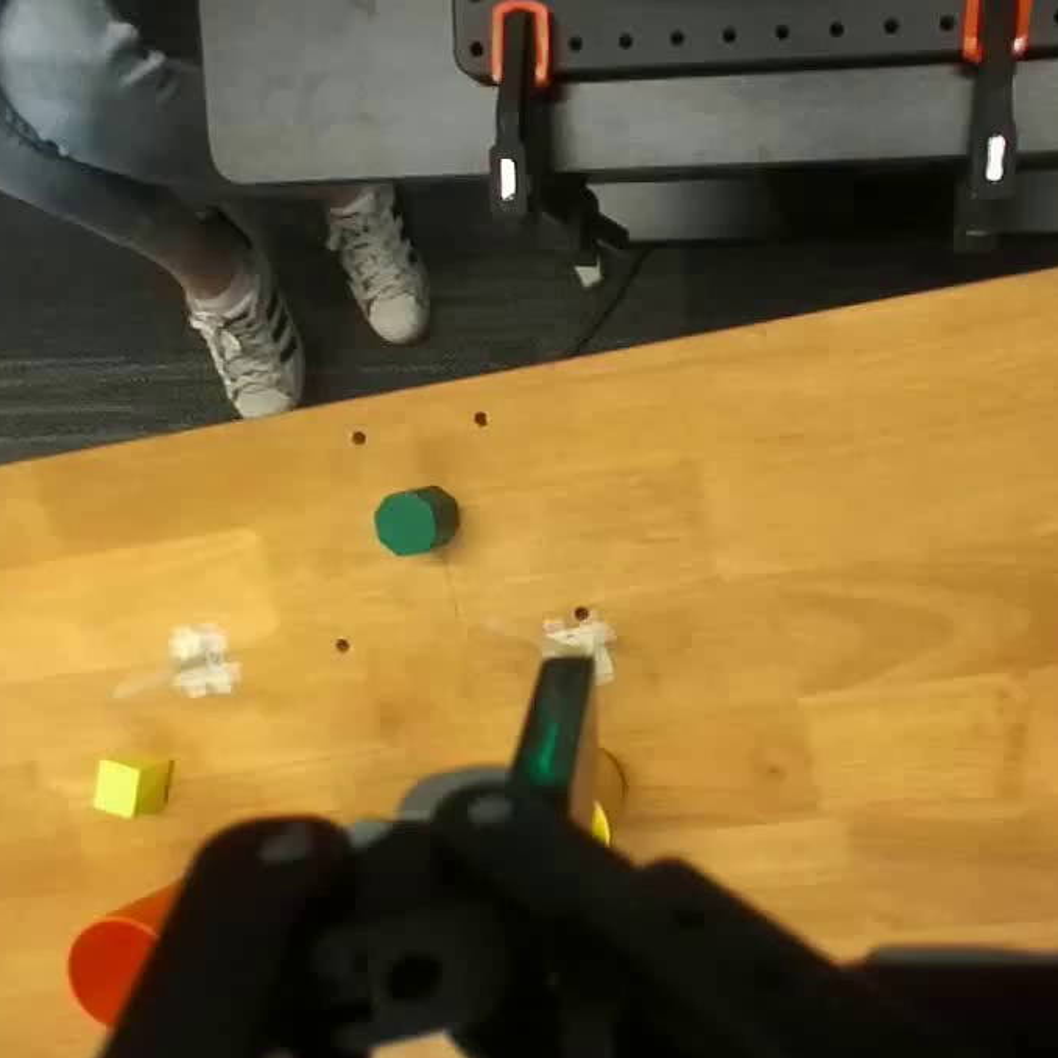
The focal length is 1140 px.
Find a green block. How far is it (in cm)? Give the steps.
Location: (419, 511)
Endpoints: (378, 531), (458, 512)
Size in the image = sqrt((458 - 378)^2 + (531 - 512)^2) = 82 px
Real size ≈ 4.8 cm
Depth = focal length * real size / size in the image = 1140 * 4.8 / 82 = 66.7 cm
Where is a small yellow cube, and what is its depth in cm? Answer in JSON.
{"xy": [128, 797], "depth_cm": 73.9}
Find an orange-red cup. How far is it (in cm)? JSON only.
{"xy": [114, 945], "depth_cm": 69.8}
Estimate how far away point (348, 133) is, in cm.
59.4
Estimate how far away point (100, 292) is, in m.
1.518
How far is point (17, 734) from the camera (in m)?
0.782
